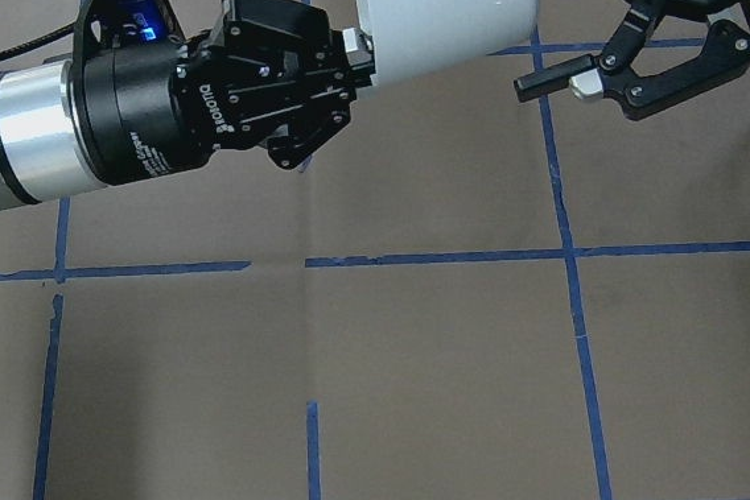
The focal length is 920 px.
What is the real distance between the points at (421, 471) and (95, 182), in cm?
42.0
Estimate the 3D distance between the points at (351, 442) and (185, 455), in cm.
14.7
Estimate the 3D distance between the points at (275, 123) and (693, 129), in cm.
57.7
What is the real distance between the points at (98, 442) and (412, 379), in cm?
28.8
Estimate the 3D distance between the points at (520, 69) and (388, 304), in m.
0.299
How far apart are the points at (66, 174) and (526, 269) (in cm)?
50.0
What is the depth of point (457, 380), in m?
0.830
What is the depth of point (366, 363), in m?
0.837
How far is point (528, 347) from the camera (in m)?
0.838
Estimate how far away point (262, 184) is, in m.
0.923
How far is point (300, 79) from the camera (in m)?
0.487
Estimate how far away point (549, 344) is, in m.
0.835
